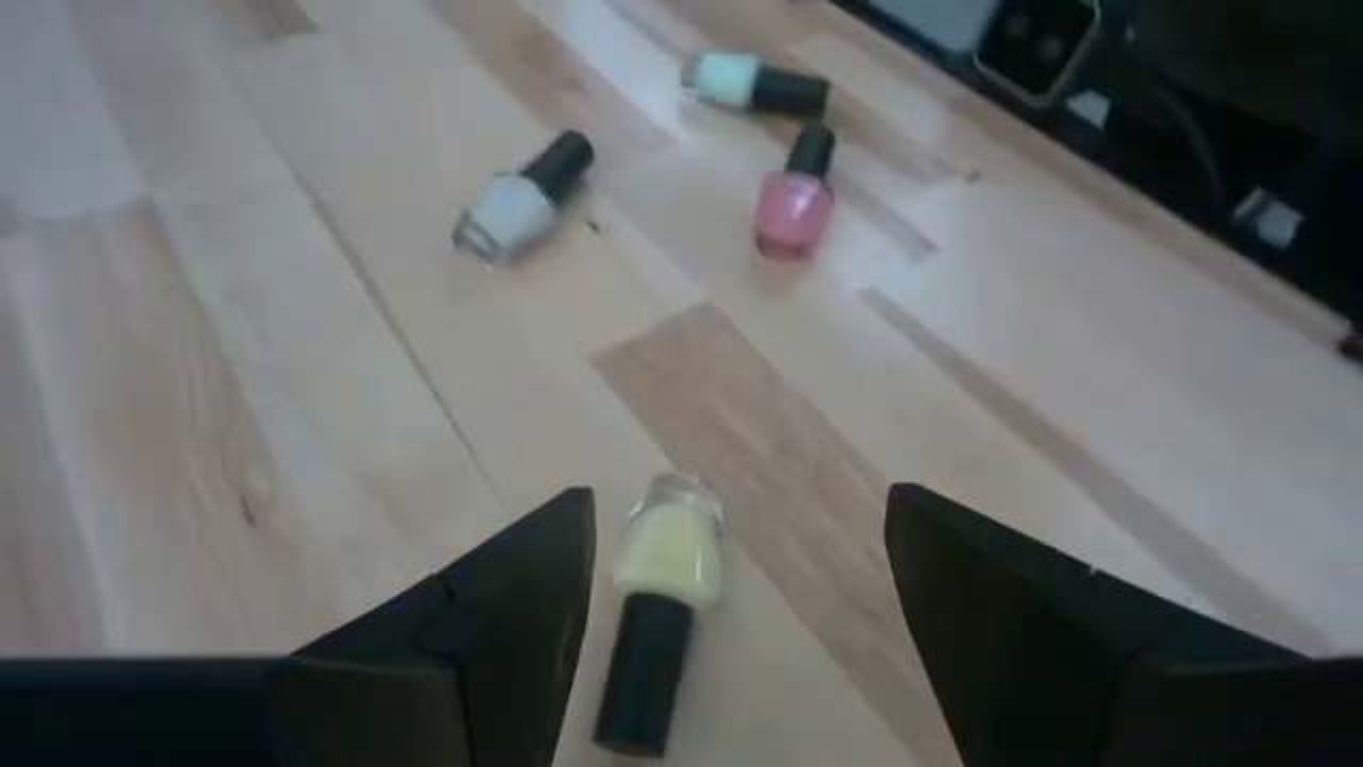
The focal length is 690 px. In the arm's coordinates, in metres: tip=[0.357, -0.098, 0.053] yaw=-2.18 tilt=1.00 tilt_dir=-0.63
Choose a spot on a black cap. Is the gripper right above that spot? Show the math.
Black cap: at (650, 640)
Spot straight below the gripper: (719, 646)
Gap right in the picture ≈ -0.016 m
Gap up in the picture ≈ -0.004 m
Picture right, in the arm's axes = (cos(yaw), sin(yaw)) = (cos(-2.18), sin(-2.18)) = (-0.572, -0.820)
Picture up, in the arm's axes = (-sin(yaw), cos(yaw)) = (0.820, -0.572)
Move = gap right × picture right + gap up × picture up = -0.016 × (-0.572, -0.820) + (-0.004) × (0.820, -0.572) = (0.006, 0.015) m
New position = tip + move = (0.357, -0.098) + (0.006, 0.015) = (0.363, -0.083) m
Distance to move = √(0.006² + 0.015²) = 0.016 m
Lined up (within 0.02 m)? 0.016 < 0.02, so yes
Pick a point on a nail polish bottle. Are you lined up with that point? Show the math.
Nail polish bottle: at (507, 220)
Spot straight below the gripper: (719, 646)
Gap right in the picture ≈ -0.067 m
Gap up in the picture ≈ 0.133 m
Picture right, in the arm's axes = (cos(yaw), sin(yaw)) = (cos(-2.18), sin(-2.18)) = (-0.572, -0.820)
Picture up, in the arm's axes = (-sin(yaw), cos(yaw)) = (0.820, -0.572)
Move = gap right × picture right + gap up × picture up = -0.067 × (-0.572, -0.820) + 0.133 × (0.820, -0.572) = (0.147, -0.021) m
New position = tip + move = (0.357, -0.098) + (0.147, -0.021) = (0.504, -0.119) m
Distance to move = √(0.147² + (-0.021)²) = 0.148 m
Lined up (within 0.02 m)? 0.148 ≥ 0.02, so no
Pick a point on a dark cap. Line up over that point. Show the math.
Dark cap: at (789, 92)
Spot straight below the gripper: (719, 646)
Gap right in the picture ≈ 0.035 m
Gap up in the picture ≈ 0.221 m
Picture right, in the arm's axes = (cos(yaw), sin(yaw)) = (cos(-2.18), sin(-2.18)) = (-0.572, -0.820)
Picture up, in the arm's axes = (-sin(yaw), cos(yaw)) = (0.820, -0.572)
Move = gap right × picture right + gap up × picture up = 0.035 × (-0.572, -0.820) + 0.221 × (0.820, -0.572) = (0.161, -0.155) m
New position = tip + move = (0.357, -0.098) + (0.161, -0.155) = (0.518, -0.253) m
Distance to move = √(0.161² + (-0.155)²) = 0.223 m
Lined up to begin with (within 0.02 m)? 0.223 ≥ 0.02, so no
